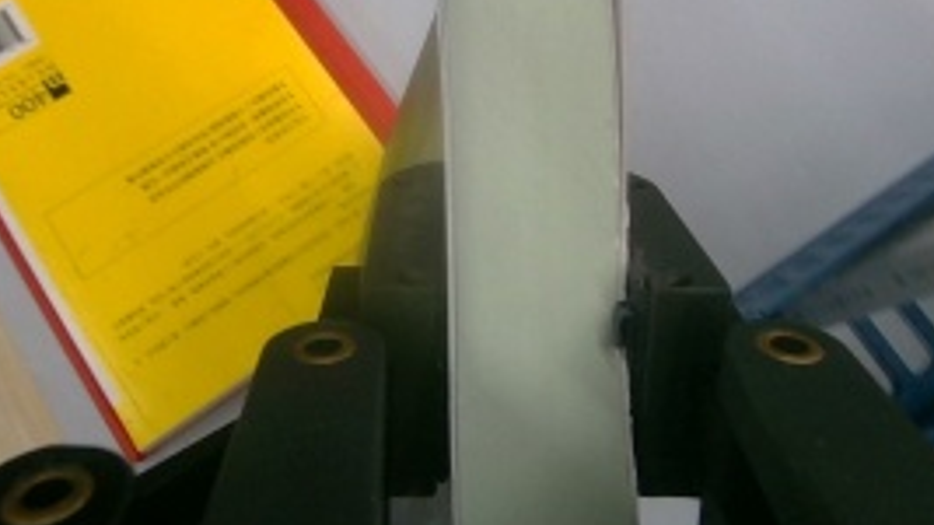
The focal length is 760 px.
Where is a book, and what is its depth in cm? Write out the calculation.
Location: (155, 96)
Opposite edges: (4, 237), (345, 45)
Size in pixels = sqrt((345 - 4)**2 + (237 - 45)**2) = 391 px
Actual size ~ 16.7 cm
Depth = focal length * actual size / size in pixels = 760 * 16.7 / 391 = 32.5 cm
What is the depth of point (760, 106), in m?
0.38
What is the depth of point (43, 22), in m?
0.34
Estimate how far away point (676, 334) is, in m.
0.08
